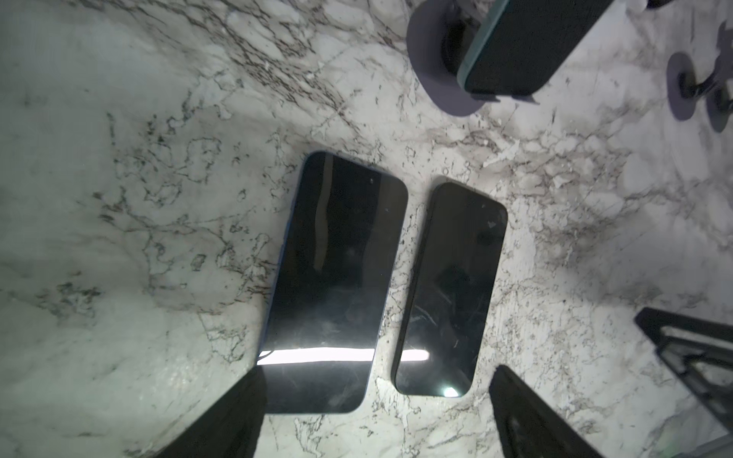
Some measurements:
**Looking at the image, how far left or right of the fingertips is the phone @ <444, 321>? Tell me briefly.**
0.051 metres to the right or so.

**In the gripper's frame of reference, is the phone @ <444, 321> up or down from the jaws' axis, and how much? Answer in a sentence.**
It's 0.051 metres down.

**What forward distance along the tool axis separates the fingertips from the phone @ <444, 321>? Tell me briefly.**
Roughly 0.081 metres ahead of the tips.

